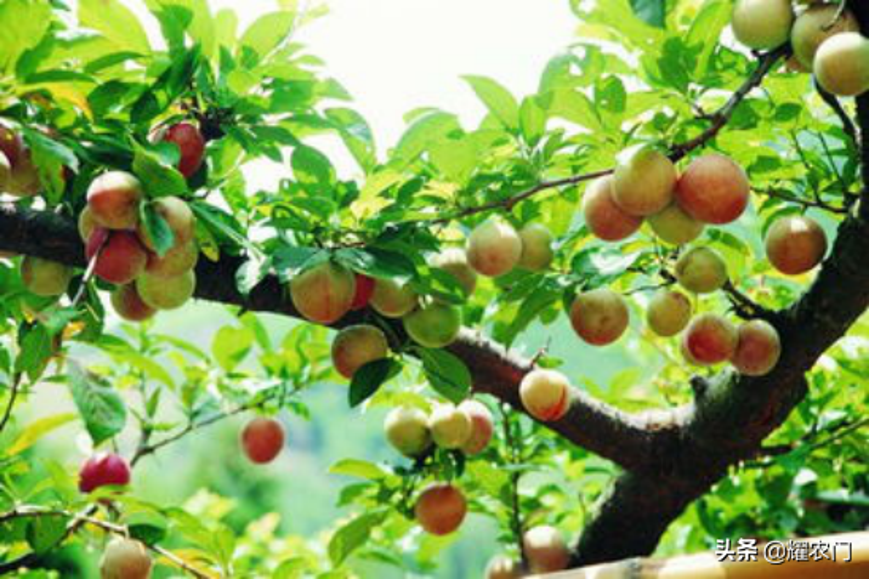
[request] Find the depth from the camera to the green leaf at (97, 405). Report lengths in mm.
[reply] 1013 millimetres from the camera.
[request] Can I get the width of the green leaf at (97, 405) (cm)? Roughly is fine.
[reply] About 3 centimetres, judging by the image.
